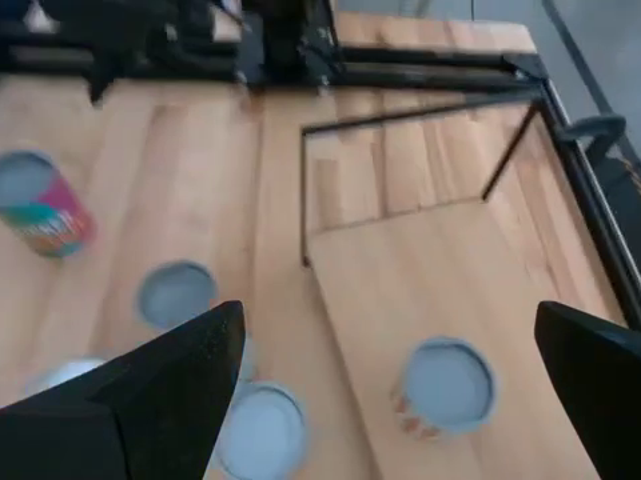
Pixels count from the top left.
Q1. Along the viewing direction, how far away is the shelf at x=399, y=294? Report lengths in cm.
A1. Depth: 38.9 centimeters.

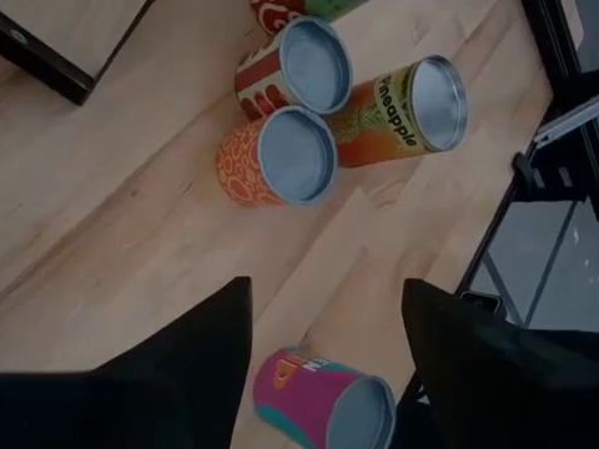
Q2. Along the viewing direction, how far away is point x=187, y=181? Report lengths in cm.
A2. Depth: 27.4 centimeters.

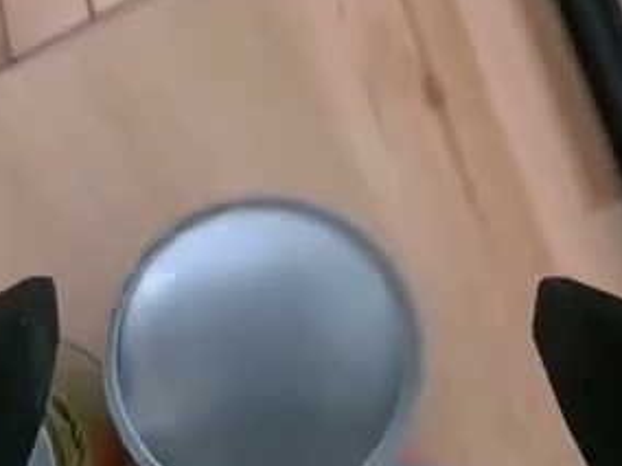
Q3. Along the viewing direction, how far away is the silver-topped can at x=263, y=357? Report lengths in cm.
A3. Depth: 15.9 centimeters.

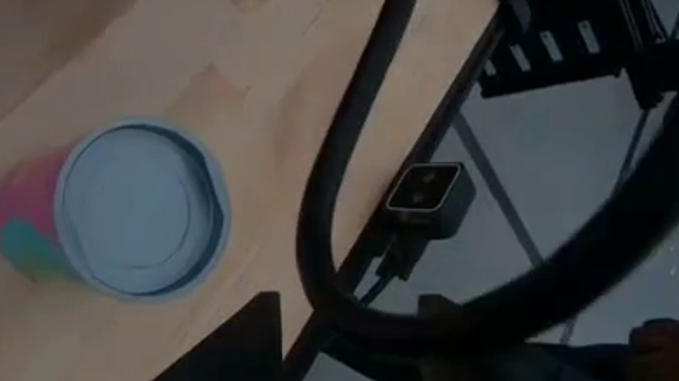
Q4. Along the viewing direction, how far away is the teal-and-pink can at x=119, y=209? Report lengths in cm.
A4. Depth: 18.5 centimeters.

